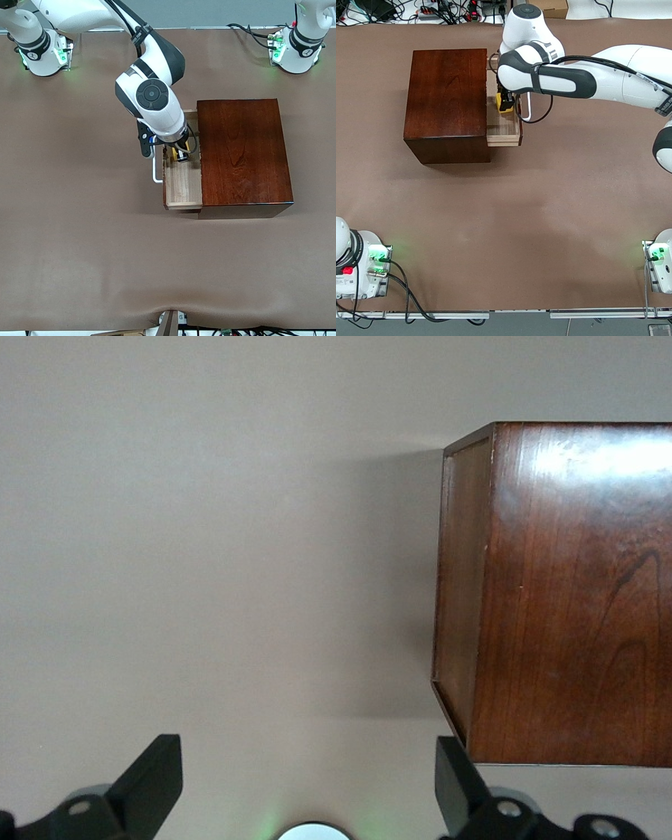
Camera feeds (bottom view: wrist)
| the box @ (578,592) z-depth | 41.5 centimeters |
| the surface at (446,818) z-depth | 13.8 centimeters |
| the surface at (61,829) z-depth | 9.6 centimeters |
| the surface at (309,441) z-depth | 59.8 centimeters |
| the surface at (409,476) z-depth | 60.2 centimeters |
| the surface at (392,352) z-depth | 57.3 centimeters |
